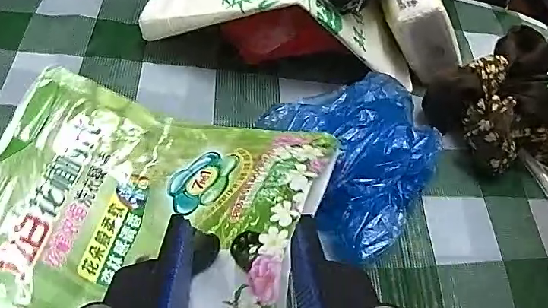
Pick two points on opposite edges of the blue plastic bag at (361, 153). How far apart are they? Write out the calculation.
Physical size ≈ 5.4 cm
Edge pixels: (326, 94), (403, 222)
Apparent size = √((403 - 326)² + (222 - 94)²) = 149 px
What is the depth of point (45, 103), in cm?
16.9
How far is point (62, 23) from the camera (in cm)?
20.9
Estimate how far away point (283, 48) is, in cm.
19.9
